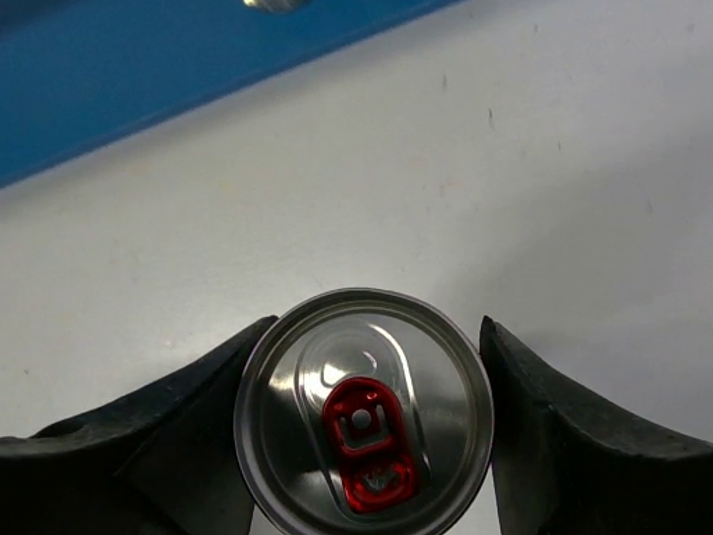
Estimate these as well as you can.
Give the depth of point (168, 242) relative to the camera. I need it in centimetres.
The camera is 36.3 cm from point (168, 242).
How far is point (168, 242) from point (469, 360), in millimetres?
Best guess: 294 mm.
